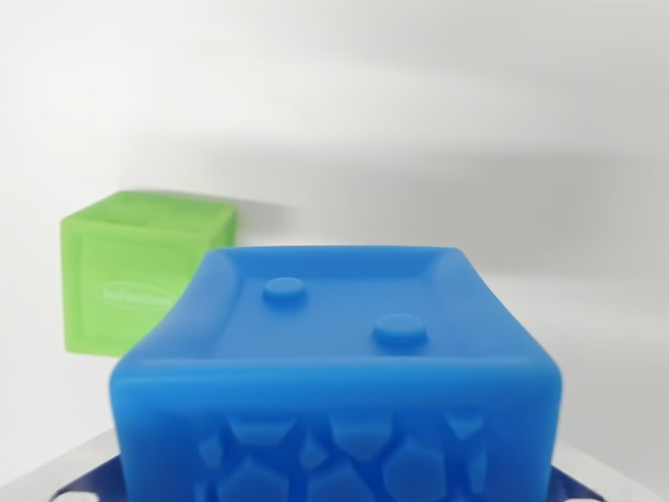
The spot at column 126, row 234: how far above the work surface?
about 5.1 centimeters
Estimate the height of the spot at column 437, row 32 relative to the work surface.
about 0.0 centimeters
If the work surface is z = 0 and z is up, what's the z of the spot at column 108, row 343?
about 5.0 centimeters
